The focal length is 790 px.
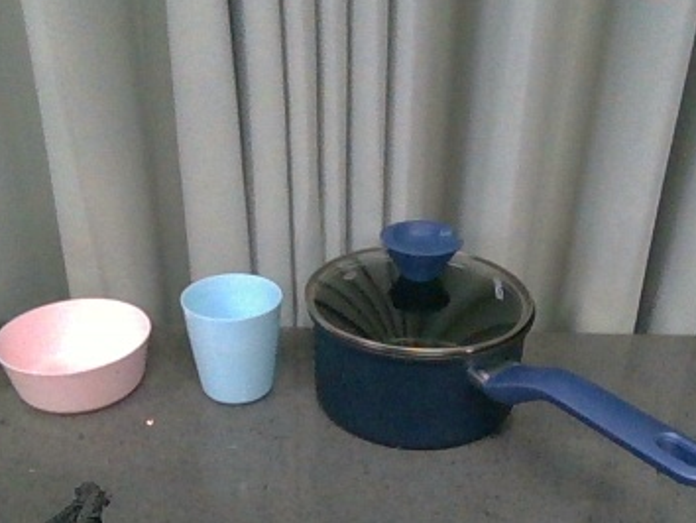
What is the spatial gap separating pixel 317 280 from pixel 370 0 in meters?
0.210

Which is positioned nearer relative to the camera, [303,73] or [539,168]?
[303,73]

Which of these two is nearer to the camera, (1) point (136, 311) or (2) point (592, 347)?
(1) point (136, 311)

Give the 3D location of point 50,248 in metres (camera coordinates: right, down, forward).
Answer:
(-0.276, -0.011, 0.733)

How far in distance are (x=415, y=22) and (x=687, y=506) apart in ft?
1.318

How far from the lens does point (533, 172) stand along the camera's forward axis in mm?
679

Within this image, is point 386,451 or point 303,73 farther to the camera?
point 303,73

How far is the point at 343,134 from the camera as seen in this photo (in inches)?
25.69

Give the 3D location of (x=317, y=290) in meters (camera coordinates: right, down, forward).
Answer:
(-0.023, 0.022, 0.590)

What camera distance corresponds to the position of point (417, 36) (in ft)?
2.030

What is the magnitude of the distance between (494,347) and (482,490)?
100 mm

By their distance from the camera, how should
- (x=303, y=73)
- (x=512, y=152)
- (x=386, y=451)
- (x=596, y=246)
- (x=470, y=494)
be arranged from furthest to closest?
1. (x=596, y=246)
2. (x=512, y=152)
3. (x=303, y=73)
4. (x=386, y=451)
5. (x=470, y=494)

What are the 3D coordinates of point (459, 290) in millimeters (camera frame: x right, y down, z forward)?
(85, 23, 598)

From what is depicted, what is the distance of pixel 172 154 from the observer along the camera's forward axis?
0.678 m

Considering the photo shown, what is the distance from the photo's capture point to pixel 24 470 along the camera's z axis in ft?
1.753

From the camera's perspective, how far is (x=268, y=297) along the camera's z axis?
2.096ft

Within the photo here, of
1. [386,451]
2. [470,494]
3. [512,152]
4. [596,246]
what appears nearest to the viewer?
[470,494]

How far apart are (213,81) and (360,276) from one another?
0.615ft

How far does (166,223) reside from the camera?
715mm

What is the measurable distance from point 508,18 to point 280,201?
23.1 cm

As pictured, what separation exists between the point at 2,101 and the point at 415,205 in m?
0.357

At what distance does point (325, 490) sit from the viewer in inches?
20.55

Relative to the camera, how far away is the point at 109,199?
26.39 inches
